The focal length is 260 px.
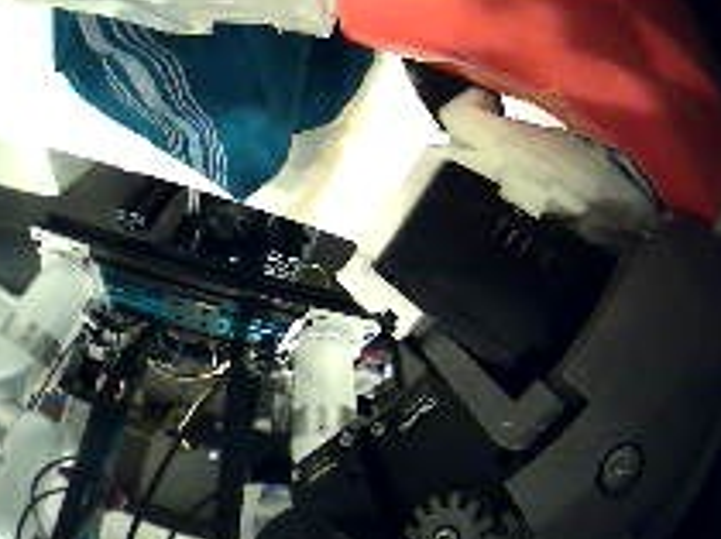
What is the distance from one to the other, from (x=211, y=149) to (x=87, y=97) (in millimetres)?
171

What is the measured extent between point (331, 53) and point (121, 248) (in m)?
0.37

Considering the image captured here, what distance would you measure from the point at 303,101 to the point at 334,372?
0.37m

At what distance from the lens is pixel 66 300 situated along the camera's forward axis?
0.22m

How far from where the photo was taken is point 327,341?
42.9cm

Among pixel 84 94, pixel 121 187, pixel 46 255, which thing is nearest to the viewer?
pixel 84 94

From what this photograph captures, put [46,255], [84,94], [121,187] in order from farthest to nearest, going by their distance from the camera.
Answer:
[121,187]
[46,255]
[84,94]

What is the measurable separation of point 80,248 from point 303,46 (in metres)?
0.40

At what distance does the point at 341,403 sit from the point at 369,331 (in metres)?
0.13

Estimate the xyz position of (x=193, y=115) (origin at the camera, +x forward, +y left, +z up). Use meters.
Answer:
(0.165, 0.132, 0.132)

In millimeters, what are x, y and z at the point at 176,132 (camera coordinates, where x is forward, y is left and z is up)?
(188, 171, 136)

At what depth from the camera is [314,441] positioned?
1.100 feet

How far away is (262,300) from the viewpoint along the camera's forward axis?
0.37m

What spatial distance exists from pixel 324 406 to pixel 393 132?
37.5 centimetres

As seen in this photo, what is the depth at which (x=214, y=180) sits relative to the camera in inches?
8.67

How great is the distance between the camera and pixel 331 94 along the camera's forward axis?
20.6cm

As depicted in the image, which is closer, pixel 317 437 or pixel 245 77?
pixel 245 77

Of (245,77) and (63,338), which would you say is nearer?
(245,77)

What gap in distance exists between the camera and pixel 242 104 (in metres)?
0.16

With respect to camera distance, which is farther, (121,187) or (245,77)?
(121,187)

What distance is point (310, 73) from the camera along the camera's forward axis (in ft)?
0.60

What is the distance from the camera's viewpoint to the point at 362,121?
25.7 cm

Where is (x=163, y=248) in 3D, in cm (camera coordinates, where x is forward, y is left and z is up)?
(31.0, 28.7, 2.8)
